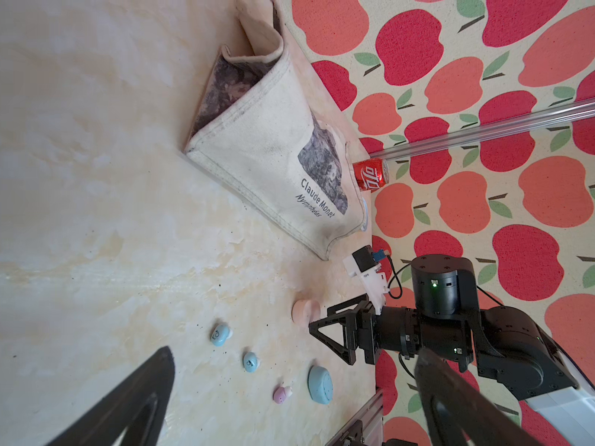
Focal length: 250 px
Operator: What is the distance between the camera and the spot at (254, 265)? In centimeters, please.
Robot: 34.0 centimeters
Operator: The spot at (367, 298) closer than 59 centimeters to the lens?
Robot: yep
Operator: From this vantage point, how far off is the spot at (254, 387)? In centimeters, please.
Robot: 32.1 centimeters
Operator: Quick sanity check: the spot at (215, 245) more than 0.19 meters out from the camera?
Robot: yep
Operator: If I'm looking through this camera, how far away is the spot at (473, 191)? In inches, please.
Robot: 30.7 inches
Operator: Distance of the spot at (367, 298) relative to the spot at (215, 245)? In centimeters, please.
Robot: 24.1 centimeters
